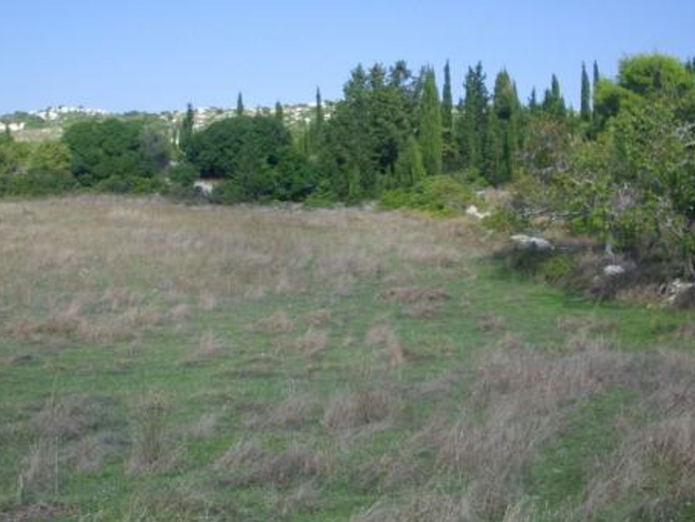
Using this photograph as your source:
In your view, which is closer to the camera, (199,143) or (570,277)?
(570,277)

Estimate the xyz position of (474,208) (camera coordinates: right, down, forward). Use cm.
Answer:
(577, -238, 4229)

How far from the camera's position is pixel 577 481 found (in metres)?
6.60

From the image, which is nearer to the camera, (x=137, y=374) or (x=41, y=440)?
(x=41, y=440)

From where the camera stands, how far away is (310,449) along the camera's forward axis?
7.50 m

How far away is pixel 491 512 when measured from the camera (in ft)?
19.2

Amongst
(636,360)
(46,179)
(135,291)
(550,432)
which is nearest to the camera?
(550,432)

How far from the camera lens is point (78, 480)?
6935 millimetres

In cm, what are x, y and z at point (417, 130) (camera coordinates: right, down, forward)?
(440, -811, 5799)

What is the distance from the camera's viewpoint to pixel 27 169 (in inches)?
2161

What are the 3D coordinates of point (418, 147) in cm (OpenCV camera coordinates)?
(405, -640, 5262)

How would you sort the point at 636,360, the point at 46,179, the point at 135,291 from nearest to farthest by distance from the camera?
the point at 636,360 → the point at 135,291 → the point at 46,179

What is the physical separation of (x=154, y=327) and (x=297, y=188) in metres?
36.7

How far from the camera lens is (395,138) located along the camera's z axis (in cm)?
5633

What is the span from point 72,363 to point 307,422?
197 inches

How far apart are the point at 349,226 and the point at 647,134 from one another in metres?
17.7

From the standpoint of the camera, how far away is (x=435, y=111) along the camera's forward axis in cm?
5380

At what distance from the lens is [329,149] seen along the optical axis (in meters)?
54.9

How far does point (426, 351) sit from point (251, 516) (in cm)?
739

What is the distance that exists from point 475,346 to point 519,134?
132 ft

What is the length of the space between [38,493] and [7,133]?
60.8m

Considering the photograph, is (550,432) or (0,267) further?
(0,267)

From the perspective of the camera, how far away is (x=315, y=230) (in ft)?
113
